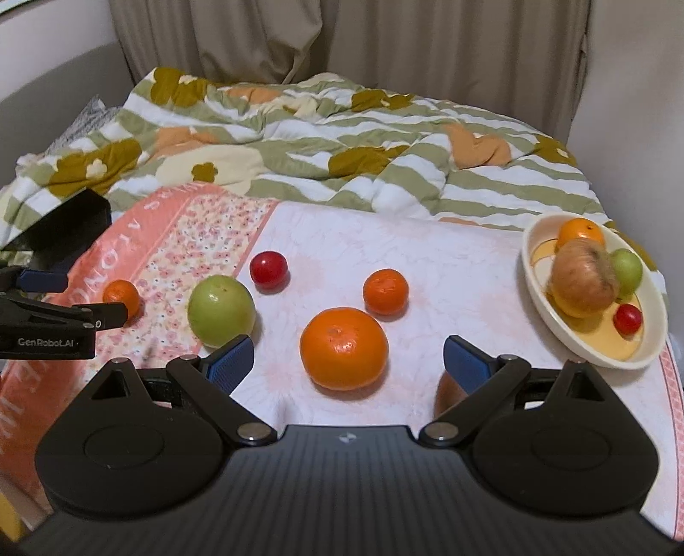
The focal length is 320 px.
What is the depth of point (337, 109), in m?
0.981
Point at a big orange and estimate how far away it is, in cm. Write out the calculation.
Pixel: (343, 344)
Edges: (299, 348), (388, 348)
Apparent span = 388 - 299 = 89 px
Physical span ≈ 5.8 cm
Distance from the camera = focal length · physical span / apparent span = 320 · 5.8 / 89 = 20.9 cm
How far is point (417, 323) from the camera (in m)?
0.251
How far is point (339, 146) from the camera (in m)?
0.782
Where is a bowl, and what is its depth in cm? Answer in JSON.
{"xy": [545, 228], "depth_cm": 30.0}
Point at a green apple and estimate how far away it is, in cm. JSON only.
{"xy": [222, 311], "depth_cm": 20.5}
